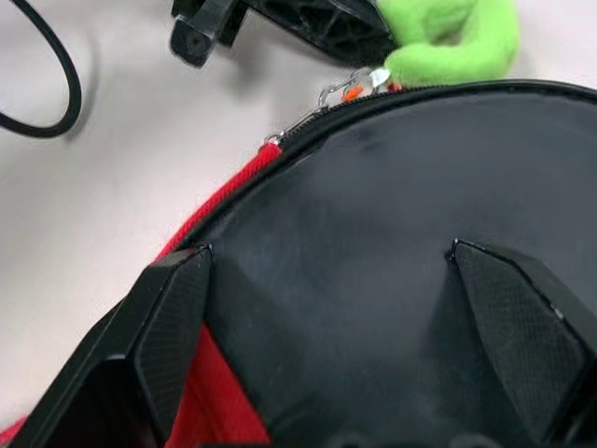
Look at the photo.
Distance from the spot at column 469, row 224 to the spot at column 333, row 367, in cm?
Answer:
5.8 cm.
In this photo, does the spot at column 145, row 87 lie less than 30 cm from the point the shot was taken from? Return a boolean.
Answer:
True
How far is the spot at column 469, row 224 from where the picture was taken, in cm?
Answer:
11.0 cm.
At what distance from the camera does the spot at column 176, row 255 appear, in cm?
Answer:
8.8 cm.
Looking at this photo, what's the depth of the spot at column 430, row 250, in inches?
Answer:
4.1 in.
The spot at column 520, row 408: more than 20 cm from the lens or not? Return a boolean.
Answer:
False
